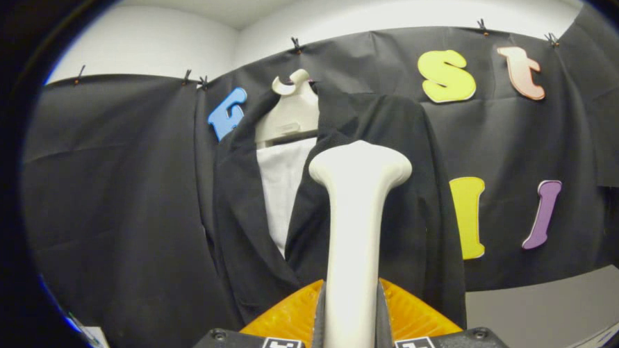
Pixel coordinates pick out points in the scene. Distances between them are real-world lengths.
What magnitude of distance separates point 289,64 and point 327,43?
20.6 cm

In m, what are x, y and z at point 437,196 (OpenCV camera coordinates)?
(0.168, 0.033, 0.262)

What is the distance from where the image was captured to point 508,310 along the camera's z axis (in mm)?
236

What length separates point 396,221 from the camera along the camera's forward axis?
0.256m

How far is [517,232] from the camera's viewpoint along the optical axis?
0.525 meters

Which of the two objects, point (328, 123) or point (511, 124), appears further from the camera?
point (511, 124)

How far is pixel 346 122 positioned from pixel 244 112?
770 millimetres

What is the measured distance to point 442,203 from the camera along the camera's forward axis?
260 millimetres

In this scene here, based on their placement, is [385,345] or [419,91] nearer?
[385,345]

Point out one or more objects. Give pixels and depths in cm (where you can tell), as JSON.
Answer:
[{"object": "garment steamer", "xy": [355, 252], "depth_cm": 11.5}, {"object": "pale hanger", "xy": [289, 112]}, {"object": "white garment", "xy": [281, 189], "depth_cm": 33.3}, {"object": "black booth wall", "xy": [112, 203]}, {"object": "dark jacket", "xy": [390, 203]}]

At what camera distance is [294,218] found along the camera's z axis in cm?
29.1

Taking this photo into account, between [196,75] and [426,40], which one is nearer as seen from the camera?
[426,40]

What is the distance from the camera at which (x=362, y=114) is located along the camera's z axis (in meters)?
0.304

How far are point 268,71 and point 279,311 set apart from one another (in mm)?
1098

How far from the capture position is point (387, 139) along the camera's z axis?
0.283m

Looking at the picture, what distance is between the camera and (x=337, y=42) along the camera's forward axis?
83.4 cm

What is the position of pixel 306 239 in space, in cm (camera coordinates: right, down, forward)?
(-0.6, 10.0, 28.8)

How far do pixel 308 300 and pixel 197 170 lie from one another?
1.085 metres
